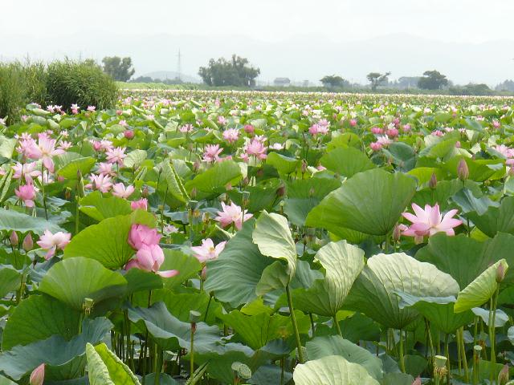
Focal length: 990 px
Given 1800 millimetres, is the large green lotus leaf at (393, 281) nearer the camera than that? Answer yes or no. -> No.
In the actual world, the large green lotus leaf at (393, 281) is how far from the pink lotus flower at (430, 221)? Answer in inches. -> Roughly 11.0 inches.
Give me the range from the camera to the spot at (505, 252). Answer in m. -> Roughly 3.799 metres.
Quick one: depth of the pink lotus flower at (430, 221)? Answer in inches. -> Roughly 151.3 inches.
